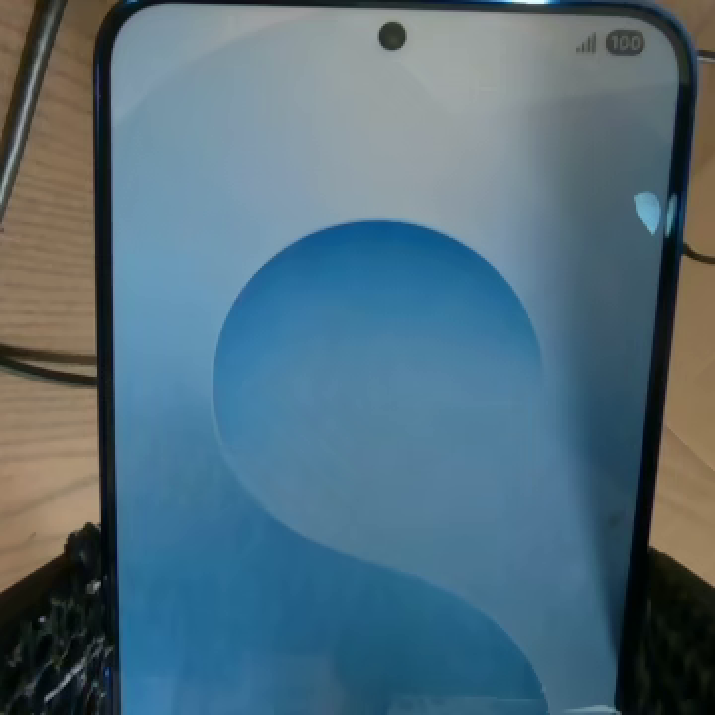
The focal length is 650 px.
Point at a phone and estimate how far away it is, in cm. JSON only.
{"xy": [394, 167], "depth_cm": 8.2}
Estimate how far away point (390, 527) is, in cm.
8.8
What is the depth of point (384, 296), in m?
0.084
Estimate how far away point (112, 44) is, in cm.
7.9
